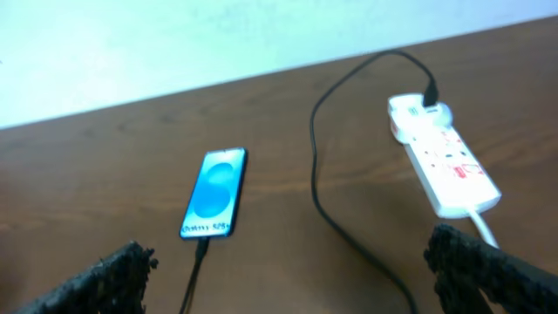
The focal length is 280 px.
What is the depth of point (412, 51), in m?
0.563
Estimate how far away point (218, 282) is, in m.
0.322
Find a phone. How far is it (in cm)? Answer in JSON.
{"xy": [210, 216], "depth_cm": 38.2}
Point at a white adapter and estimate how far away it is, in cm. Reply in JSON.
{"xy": [464, 193], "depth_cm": 29.8}
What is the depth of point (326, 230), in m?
0.335
